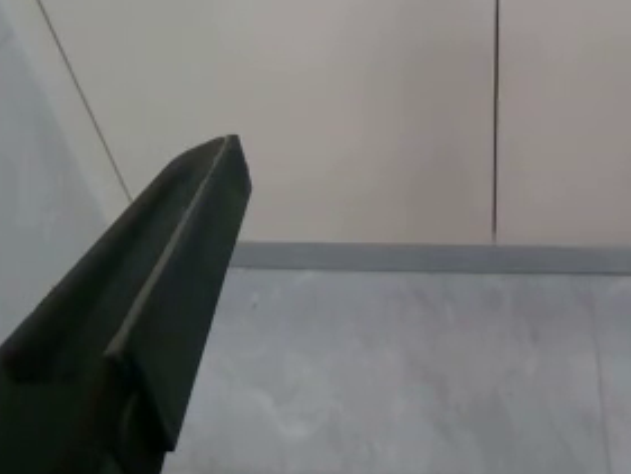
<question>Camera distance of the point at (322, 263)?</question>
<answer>Roughly 99.1 cm from the viewpoint.</answer>
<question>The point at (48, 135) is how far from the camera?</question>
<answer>Maybe 76.1 cm.</answer>
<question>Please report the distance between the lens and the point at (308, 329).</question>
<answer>Somewhere near 94.2 cm.</answer>
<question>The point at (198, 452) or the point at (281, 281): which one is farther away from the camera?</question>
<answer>It would be the point at (281, 281).</answer>
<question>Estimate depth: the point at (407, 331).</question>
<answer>It's roughly 91.2 cm from the lens.</answer>
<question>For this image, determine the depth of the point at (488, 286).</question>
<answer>Somewhere near 93.6 cm.</answer>
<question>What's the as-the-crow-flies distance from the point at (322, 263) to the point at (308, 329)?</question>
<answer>About 9.5 cm.</answer>
